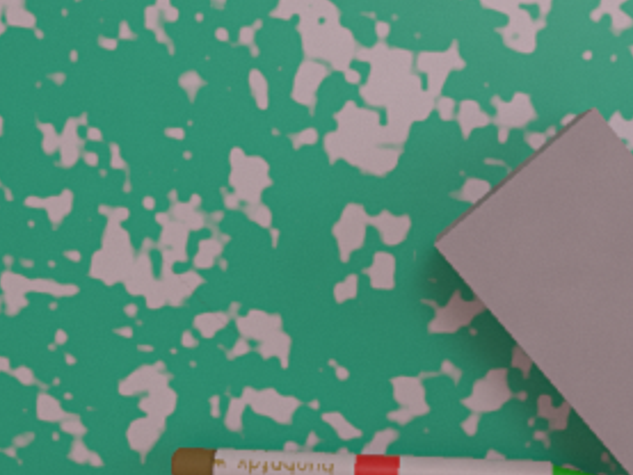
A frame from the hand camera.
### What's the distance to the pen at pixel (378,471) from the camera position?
Roughly 20.5 cm.

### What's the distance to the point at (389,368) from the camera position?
Roughly 21.0 cm.

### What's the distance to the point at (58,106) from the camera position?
Roughly 21.7 cm.

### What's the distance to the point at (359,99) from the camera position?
Roughly 20.7 cm.

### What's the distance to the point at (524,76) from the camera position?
Roughly 20.1 cm.

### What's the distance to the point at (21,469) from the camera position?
Roughly 22.6 cm.

